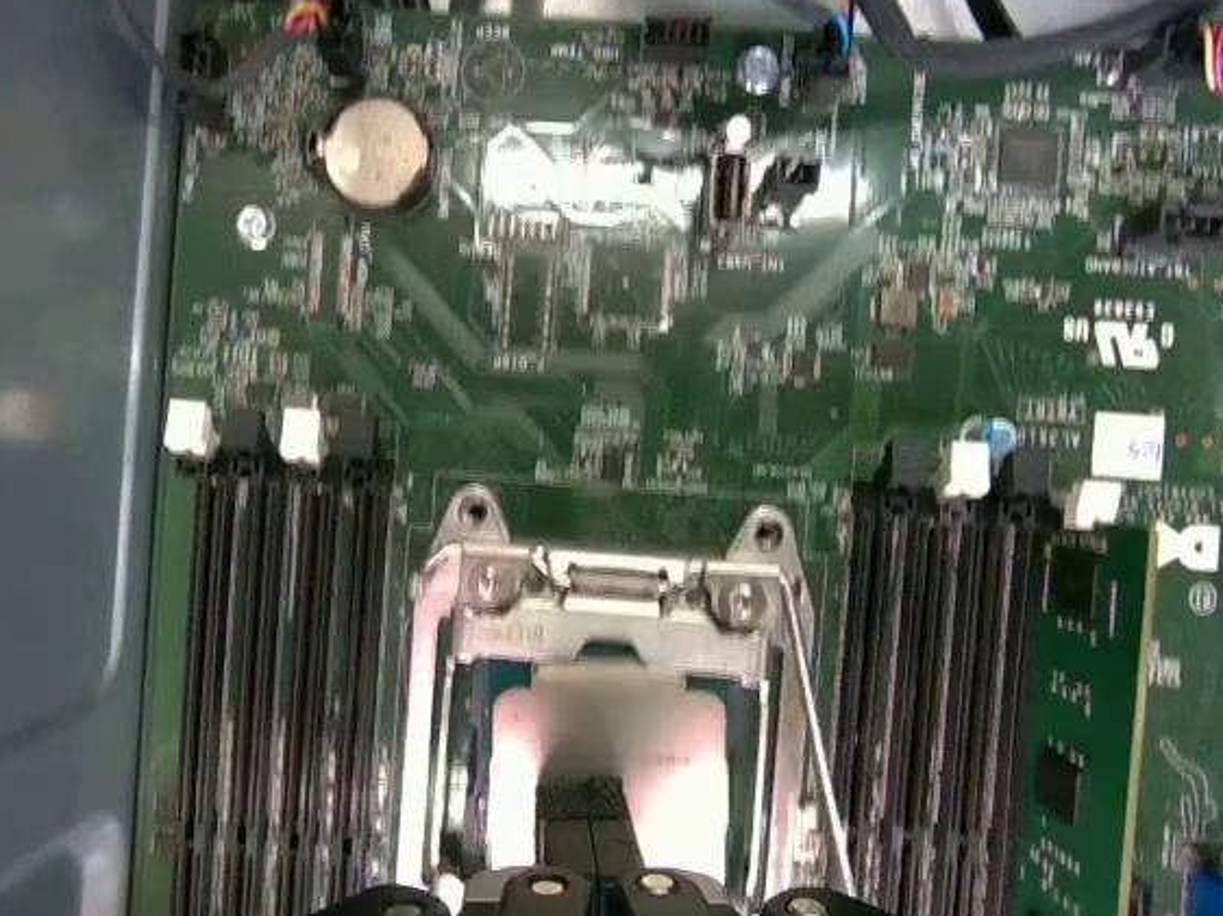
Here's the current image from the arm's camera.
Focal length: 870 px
### If the photo were rotated 90 degrees clockwise, which would be further left: the coin battery at x=375, y=153 or the cpu?
The cpu.

### If someone said the coin battery at x=375, y=153 is to the right of the cpu in this photo, would they be wrong?
Yes.

### Drawing a vertical divider line midway between the cpu and the coin battery at x=375, y=153, which side of it is the coin battery at x=375, y=153 on, left or right?
Left.

